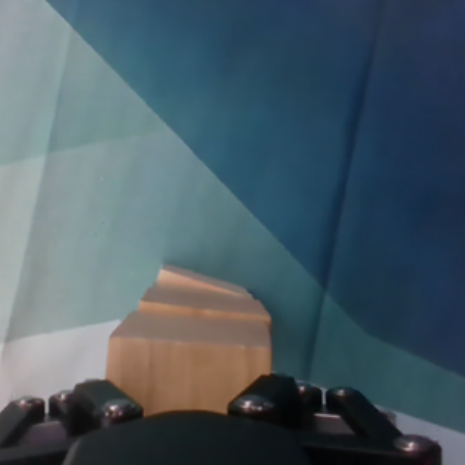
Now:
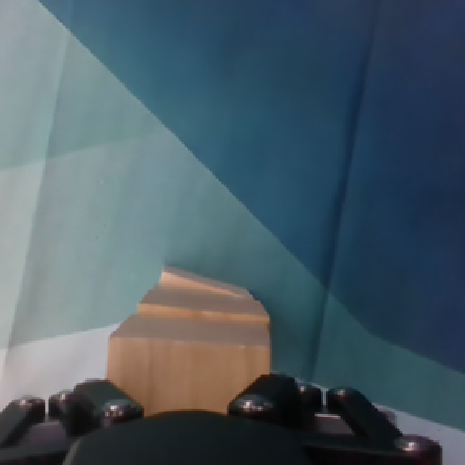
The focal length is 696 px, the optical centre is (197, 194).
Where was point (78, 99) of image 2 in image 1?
[79, 95]
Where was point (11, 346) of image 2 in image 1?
[8, 341]
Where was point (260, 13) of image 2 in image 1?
[262, 12]
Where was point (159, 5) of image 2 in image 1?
[162, 3]
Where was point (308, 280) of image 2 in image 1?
[306, 280]
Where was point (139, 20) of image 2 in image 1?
[142, 18]
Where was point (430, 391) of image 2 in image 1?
[425, 392]
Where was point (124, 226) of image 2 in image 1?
[123, 223]
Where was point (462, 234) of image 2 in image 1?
[460, 236]
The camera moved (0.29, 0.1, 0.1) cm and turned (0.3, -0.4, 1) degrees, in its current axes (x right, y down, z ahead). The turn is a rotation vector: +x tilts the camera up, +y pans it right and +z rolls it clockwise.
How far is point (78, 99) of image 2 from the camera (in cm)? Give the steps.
In image 1: (79, 95)
Lens distortion: small
With the camera's turn undone = (79, 95) rotated by (-0.3, 0.4, -1) degrees = (82, 101)
Disparity in x = 82 - 78 = 4 px, too small to triangulate
Depth ≈ 48.1 cm
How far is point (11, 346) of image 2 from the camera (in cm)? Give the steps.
In image 1: (8, 341)
Lens distortion: small
With the camera's turn undone = (8, 341) rotated by (-0.3, 0.4, -1) degrees = (16, 348)
Disparity in x = 16 - 11 = 5 px, too small to triangulate
Depth ≈ 47.4 cm
